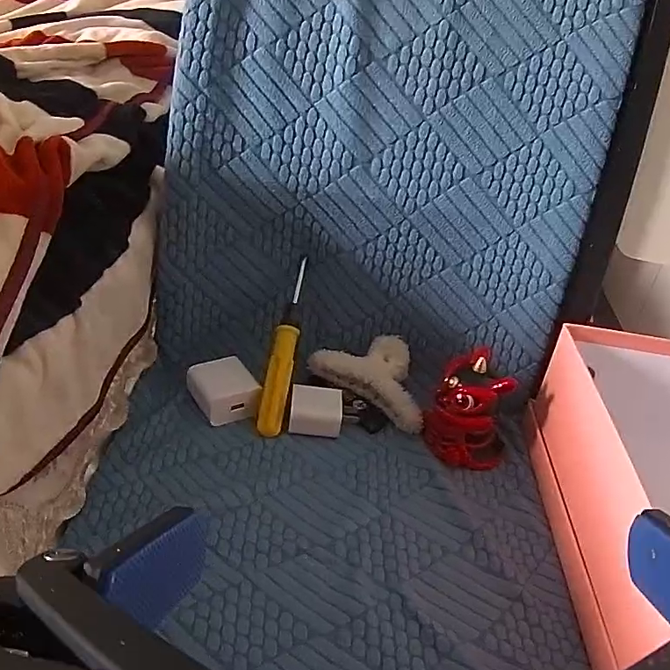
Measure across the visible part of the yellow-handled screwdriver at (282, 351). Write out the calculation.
Real span ≈ 13.5 cm
Opposite edges: (266, 437), (298, 270)
Span in pixels = sqrt((298 - 266)^2 + (437 - 270)^2) = 170 px
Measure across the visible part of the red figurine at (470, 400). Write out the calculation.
Real span ≈ 10.2 cm
Opposite edges: (456, 467), (482, 346)
Span in pixels = sqrt((482 - 456)^2 + (467 - 346)^2) = 124 px
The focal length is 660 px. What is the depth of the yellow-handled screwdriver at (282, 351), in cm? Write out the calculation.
Distance = focal length * real span / span in pixels = 660 * 13.5 / 170 = 52.4 cm
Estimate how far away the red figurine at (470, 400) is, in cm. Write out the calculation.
Distance = focal length * real span / span in pixels = 660 * 10.2 / 124 = 54.3 cm
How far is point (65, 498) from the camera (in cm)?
37.2
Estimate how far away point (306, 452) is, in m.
0.513
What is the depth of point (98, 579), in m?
0.091
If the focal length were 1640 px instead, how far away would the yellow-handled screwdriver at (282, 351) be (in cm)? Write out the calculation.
Distance = focal length * real span / span in pixels = 1640 * 13.5 / 170 = 130.2 cm
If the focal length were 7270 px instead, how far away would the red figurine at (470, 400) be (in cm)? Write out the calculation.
Distance = focal length * real span / span in pixels = 7270 * 10.2 / 124 = 598.0 cm
